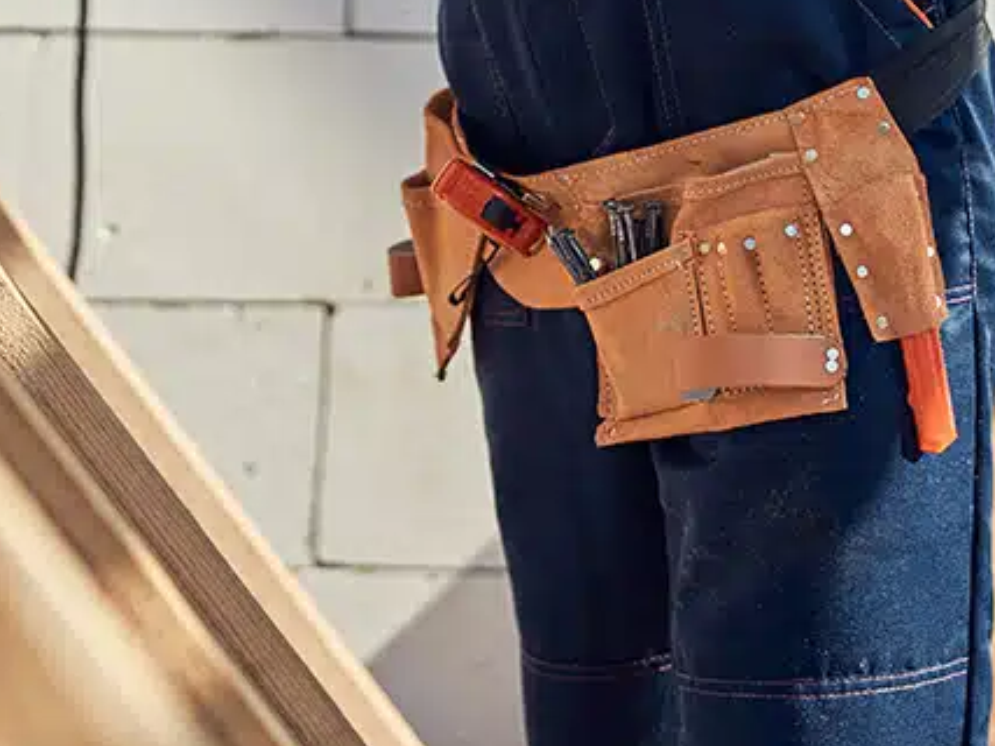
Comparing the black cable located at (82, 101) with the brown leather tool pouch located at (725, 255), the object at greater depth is the black cable.
